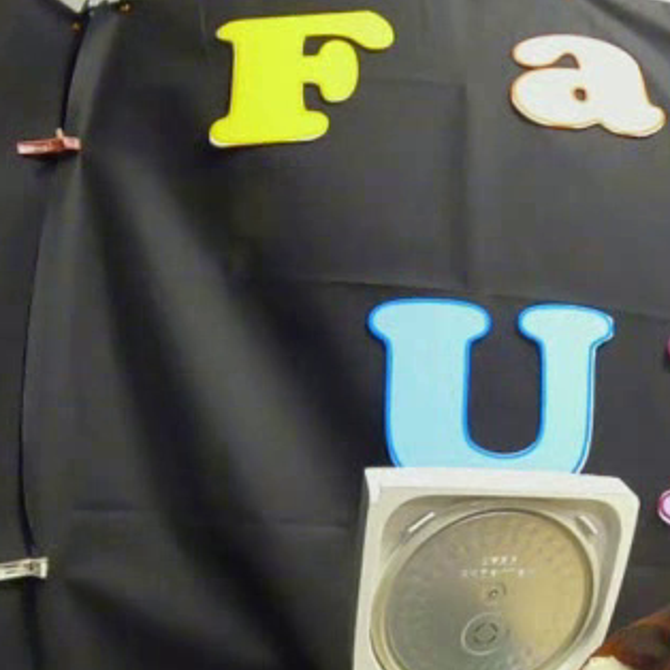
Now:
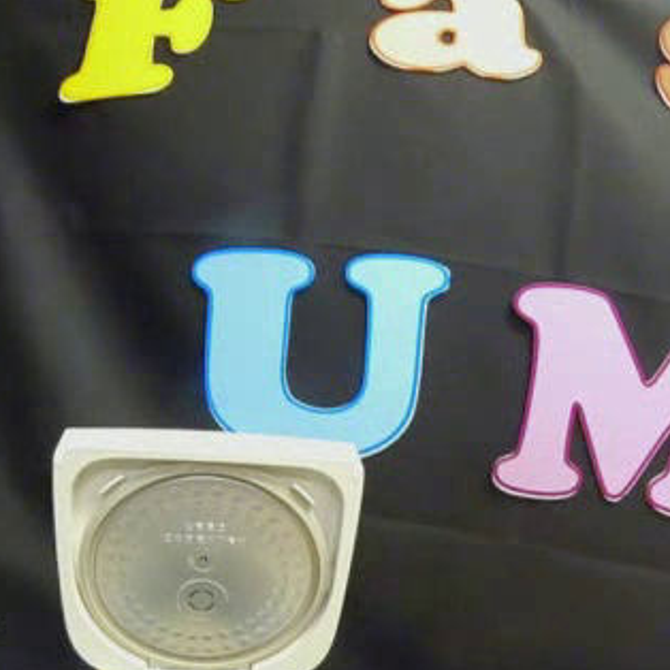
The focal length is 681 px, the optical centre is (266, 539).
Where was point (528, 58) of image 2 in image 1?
[653, 116]
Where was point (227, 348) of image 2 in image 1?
[408, 398]
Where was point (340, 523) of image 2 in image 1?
[615, 552]
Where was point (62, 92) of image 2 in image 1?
[213, 135]
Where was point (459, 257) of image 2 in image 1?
[619, 306]
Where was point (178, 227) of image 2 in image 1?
[346, 276]
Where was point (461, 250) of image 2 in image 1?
[619, 299]
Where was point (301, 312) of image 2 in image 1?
[480, 361]
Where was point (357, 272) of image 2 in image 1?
[529, 321]
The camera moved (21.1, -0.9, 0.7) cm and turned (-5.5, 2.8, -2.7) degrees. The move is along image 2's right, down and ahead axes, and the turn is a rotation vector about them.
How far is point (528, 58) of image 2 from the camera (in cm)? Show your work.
In image 1: (653, 116)
Lens distortion: too large to triangulate
Depth ≈ 64.2 cm
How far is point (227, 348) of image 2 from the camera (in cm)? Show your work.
In image 1: (408, 398)
Lens distortion: too large to triangulate
Depth ≈ 85.9 cm
